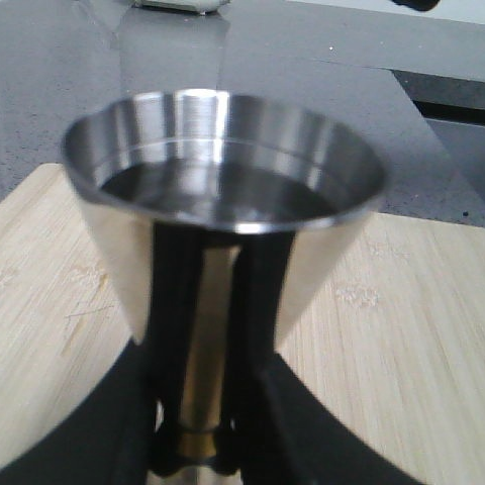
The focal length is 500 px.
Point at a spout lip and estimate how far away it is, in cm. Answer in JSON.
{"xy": [86, 182], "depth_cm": 6.2}
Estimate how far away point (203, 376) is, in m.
0.079
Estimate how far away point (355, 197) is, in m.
0.082
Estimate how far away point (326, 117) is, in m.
0.086
